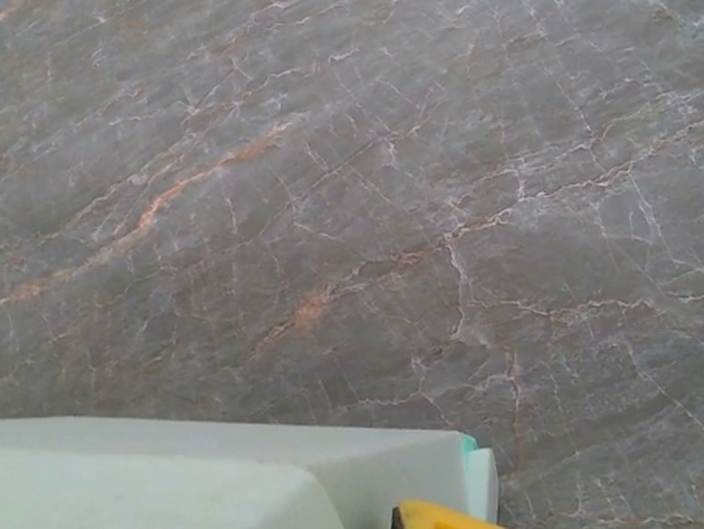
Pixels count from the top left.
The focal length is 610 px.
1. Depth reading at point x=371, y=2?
32.6 centimeters
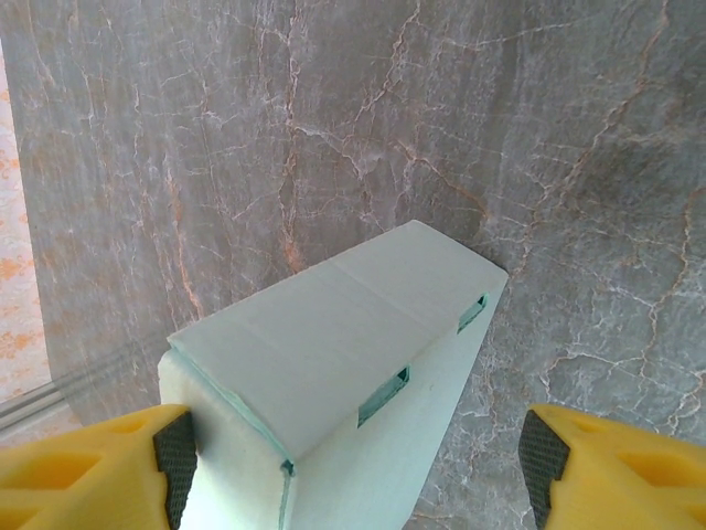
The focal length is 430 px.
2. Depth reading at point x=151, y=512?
7.4 centimeters
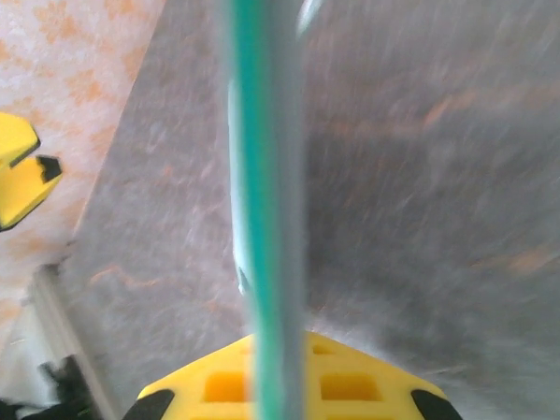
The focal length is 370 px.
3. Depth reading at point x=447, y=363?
22.2 centimeters
